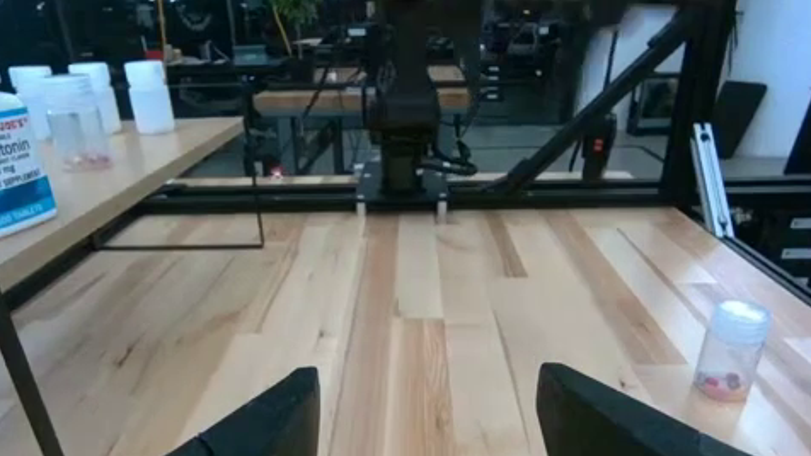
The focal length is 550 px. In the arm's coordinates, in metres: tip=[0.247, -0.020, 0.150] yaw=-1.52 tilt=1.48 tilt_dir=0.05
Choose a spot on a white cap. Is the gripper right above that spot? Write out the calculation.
White cap: pixel (740, 324)
Spot straight below the gripper: below the image
Gap right in the image: about 0.219 m
Gap up in the image: about 0.218 m
Image right, in the arm's axes = (cos(yaw), sin(yaw)) = (cos(-1.52), sin(-1.52)) = (0.051, -0.999)
Image up, in the arm's axes = (-sin(yaw), cos(yaw)) = (0.999, 0.051)
Move = gap right * image right + gap up * image up = 0.219 * (0.051, -0.999) + 0.218 * (0.999, 0.051) = (0.229, -0.208) m
Goal = tip + move = (0.247, -0.020) + (0.229, -0.208) = (0.476, -0.228) m
Length of the move = sqrt(0.229^2 + (-0.208)^2) = 0.309 m
Lined up (within 0.02 m)? 0.309 >= 0.02, so no
